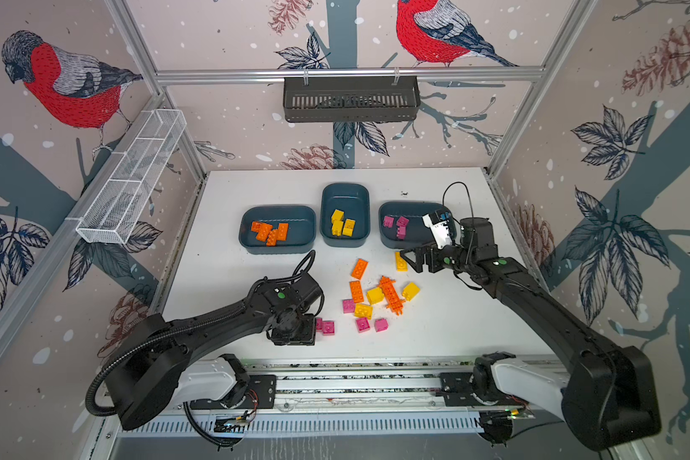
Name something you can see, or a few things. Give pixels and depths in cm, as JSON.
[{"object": "pink lego", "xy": [402, 222], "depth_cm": 106.4}, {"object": "yellow lego upright", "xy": [349, 224], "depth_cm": 105.8}, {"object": "orange fence lego piece", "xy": [394, 302], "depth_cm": 88.1}, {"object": "orange long lego", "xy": [360, 266], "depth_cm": 96.8}, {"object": "yellow square lego", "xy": [374, 296], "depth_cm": 89.3}, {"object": "white wire mesh shelf", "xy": [131, 172], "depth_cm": 81.2}]
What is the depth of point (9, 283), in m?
0.542
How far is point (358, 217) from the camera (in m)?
1.084
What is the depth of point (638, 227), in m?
0.661
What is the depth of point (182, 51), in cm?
92.4
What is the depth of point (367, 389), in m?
0.757
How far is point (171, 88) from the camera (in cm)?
101.7
